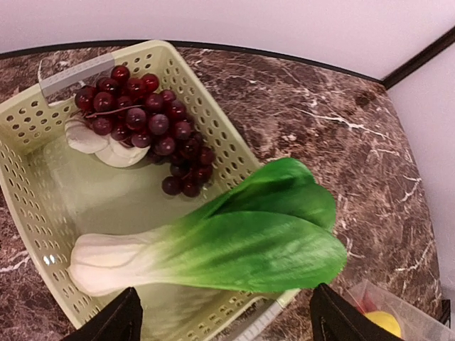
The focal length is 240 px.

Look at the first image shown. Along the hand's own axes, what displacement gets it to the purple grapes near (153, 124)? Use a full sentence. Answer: The TCP reaches the purple grapes near (153, 124) after a tool-frame translation of 0.065 m to the left, 0.040 m up and 0.148 m forward.
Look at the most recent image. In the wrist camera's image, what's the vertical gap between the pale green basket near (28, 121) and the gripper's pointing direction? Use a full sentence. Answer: To bring the jaws onto the pale green basket near (28, 121) vertically in the wrist view, the gripper should travel 0.056 m up.
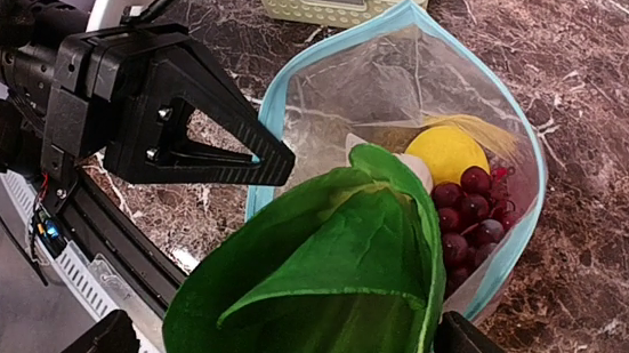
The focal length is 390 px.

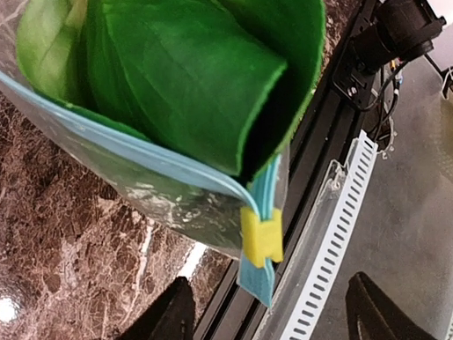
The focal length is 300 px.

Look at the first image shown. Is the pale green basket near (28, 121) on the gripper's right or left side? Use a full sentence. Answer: To reach the pale green basket near (28, 121), the hand has to go left.
